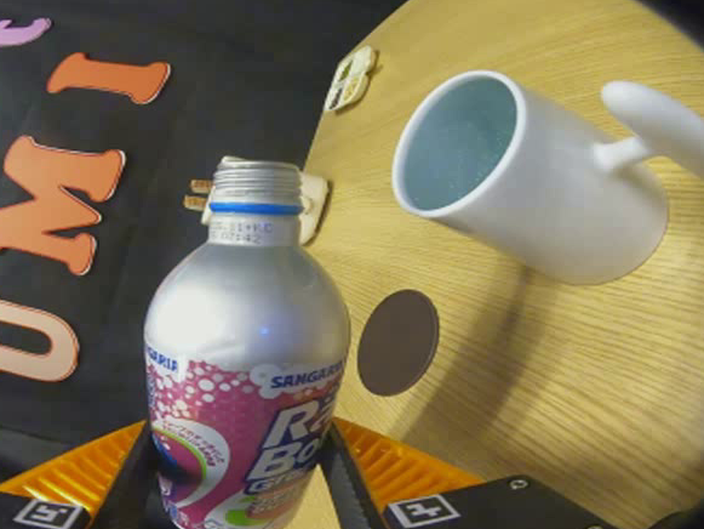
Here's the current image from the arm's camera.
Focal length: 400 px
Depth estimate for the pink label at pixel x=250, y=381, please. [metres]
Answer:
0.093 m
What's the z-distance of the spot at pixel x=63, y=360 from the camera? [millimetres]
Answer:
774 mm
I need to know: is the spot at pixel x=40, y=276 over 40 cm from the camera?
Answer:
yes
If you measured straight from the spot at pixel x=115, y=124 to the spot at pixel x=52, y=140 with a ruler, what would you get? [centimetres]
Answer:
15.5 cm
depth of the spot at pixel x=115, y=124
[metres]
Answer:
0.698 m
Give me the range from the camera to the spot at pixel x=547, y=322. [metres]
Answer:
0.168 m
